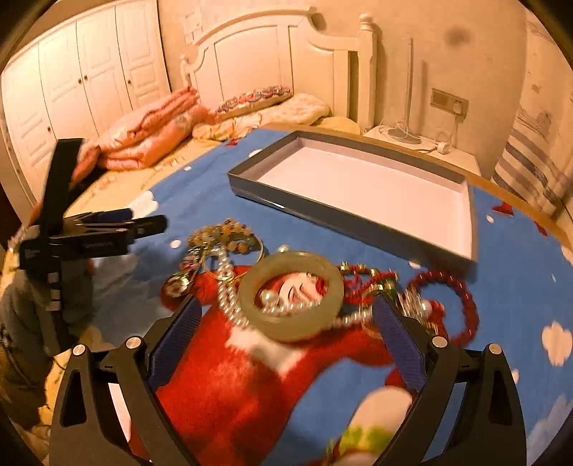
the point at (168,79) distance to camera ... 156.4 centimetres.
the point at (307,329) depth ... 13.4 centimetres.
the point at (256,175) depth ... 29.8 centimetres.
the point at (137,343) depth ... 6.2 centimetres.
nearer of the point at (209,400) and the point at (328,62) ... The point at (209,400).
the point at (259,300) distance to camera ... 16.9 centimetres.
